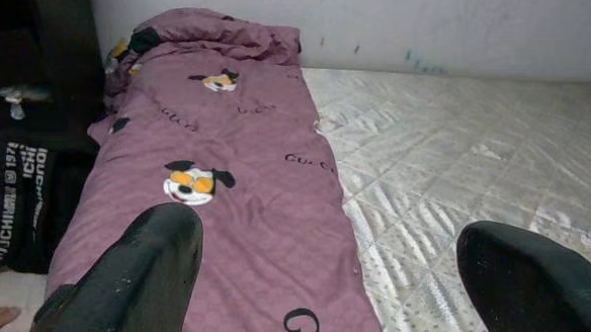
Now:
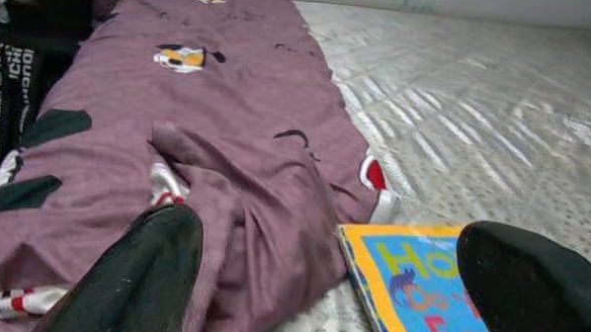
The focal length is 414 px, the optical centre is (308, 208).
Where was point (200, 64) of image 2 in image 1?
[210, 191]
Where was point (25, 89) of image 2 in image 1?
[39, 187]
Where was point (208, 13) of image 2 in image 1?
[219, 109]
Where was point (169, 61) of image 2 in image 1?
[179, 189]
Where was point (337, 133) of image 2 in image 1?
[349, 314]
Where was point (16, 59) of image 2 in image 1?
[30, 158]
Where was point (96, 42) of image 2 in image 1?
[107, 164]
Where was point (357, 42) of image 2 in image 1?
[368, 127]
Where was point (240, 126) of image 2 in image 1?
[250, 302]
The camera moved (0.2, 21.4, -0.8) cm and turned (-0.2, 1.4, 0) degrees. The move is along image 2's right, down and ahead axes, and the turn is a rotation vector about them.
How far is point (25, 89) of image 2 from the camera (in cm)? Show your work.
Same point in image 1: (39, 187)
Lens distortion: small
Without the rotation = (39, 187) rotated by (0.2, -1.4, 0) degrees = (24, 185)
Parallax in y = 185 - 89 = 96 px
Pixels from centre = 185 - 208 = -23 px
Depth = (focal length * move down - pixels from centre * move ahead) / parallax = (414 * 21.4 - (-23) * (-0.8)) / 96 = (8859.6 - 18.4) / 96 = 8841.2 / 96 = 92.1 cm
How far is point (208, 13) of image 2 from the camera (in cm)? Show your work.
Same point in image 1: (219, 109)
Lens distortion: small
Without the rotation = (219, 109) rotated by (0.2, -1.4, 0) degrees = (208, 107)
Parallax in y = 107 - 13 = 94 px
Pixels from centre = 107 - 208 = -101 px
Depth = (focal length * move down - pixels from centre * move ahead) / parallax = (414 * 21.4 - (-101) * (-0.8)) / 94 = (8859.6 - 80.8) / 94 = 8778.8 / 94 = 93.4 cm
